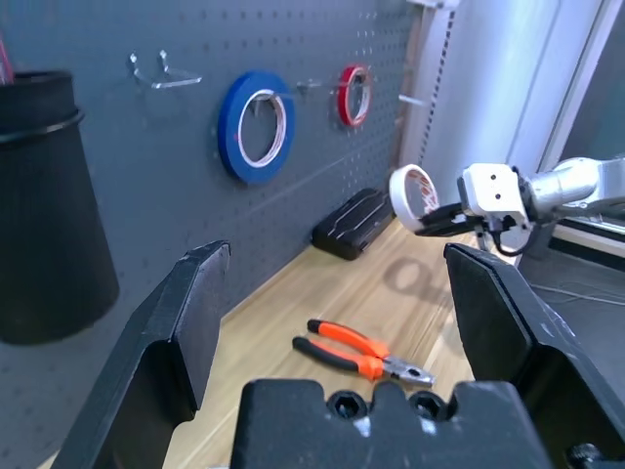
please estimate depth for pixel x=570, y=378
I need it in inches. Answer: 2.8 inches
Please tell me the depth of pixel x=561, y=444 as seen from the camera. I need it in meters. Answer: 0.074 meters
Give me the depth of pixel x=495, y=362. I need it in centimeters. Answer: 9.0 centimeters
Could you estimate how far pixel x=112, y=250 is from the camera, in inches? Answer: 12.6 inches
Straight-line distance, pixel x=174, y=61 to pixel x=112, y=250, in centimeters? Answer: 16.5 centimeters
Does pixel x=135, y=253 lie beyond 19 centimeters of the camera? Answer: yes
